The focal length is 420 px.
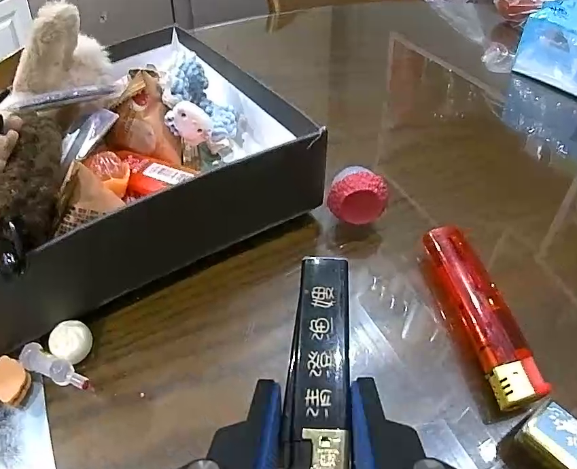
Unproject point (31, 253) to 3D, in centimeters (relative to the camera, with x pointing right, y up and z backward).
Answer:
(-8.7, -0.4, -12.2)

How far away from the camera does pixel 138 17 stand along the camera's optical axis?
39.66 inches

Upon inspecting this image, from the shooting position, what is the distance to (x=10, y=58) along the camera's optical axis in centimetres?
40.9

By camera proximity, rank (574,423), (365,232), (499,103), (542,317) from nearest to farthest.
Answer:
1. (574,423)
2. (542,317)
3. (365,232)
4. (499,103)

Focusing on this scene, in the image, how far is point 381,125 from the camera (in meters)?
0.251

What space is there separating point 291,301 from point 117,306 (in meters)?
0.073

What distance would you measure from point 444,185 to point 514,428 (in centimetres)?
13.0

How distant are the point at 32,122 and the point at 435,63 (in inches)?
12.37

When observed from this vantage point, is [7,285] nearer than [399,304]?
Yes

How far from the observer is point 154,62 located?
0.294 metres

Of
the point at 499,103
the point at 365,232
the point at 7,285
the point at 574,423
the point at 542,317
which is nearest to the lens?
the point at 574,423

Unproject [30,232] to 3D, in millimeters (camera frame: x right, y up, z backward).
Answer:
(-86, 3, -120)

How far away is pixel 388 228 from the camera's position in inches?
7.39

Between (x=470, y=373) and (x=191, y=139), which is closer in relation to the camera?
(x=470, y=373)

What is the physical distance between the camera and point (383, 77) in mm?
304

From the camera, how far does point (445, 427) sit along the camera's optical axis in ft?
0.403

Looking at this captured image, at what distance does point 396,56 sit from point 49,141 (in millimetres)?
295

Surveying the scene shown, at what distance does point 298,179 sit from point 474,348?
9.5cm

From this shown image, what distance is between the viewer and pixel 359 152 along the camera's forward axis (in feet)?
0.755

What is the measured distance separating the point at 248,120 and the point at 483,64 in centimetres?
25.6

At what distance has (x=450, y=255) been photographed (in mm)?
158

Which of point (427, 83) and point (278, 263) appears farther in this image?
point (427, 83)

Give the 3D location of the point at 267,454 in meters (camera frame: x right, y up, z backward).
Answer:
(-0.005, -0.049, -0.084)
